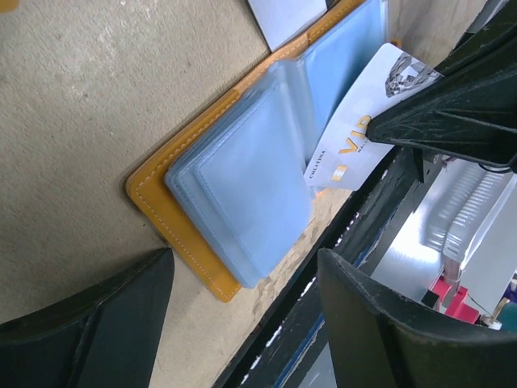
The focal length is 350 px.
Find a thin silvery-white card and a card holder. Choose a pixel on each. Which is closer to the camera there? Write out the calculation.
Thin silvery-white card: at (397, 76), depth ≈ 17.4 cm
Card holder: at (191, 208), depth ≈ 13.6 cm
Comparison: 13.6 < 17.4
Closer: card holder
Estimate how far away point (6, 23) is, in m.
0.083
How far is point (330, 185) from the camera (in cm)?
21.2
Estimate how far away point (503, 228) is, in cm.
231.1
